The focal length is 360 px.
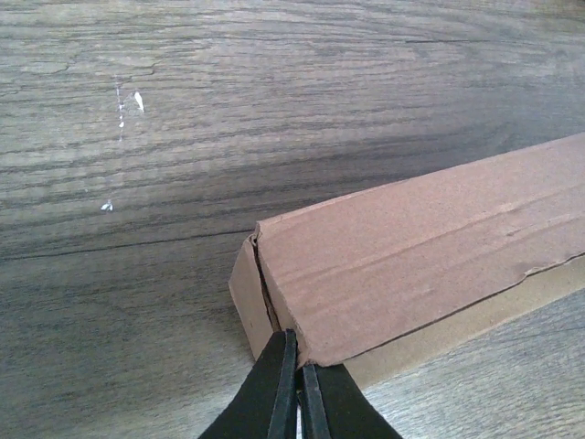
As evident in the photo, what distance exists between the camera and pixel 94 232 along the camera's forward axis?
0.587 feet

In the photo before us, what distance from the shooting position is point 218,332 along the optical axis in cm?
18.0

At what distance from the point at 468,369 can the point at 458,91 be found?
18.9 cm

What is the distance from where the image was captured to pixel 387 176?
226 mm

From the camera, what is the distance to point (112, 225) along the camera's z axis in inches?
7.15

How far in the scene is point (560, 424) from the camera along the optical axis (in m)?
0.211

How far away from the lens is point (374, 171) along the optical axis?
0.738 feet

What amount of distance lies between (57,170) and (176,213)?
0.064 metres

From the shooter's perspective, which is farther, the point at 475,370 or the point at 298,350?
the point at 475,370

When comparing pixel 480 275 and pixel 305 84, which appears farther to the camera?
pixel 305 84

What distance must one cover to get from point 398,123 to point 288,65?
0.082 meters

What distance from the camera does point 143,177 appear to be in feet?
0.627

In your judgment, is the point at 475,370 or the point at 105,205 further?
the point at 475,370

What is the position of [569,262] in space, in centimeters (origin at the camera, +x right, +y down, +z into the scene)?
(8.5, 1.2, 11.0)

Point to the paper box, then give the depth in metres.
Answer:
[421,248], 0.107 metres

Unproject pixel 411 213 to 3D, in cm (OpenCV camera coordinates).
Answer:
(3.8, -0.3, 11.8)

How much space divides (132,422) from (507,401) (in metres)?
0.204

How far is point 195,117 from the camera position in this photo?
20.7 cm
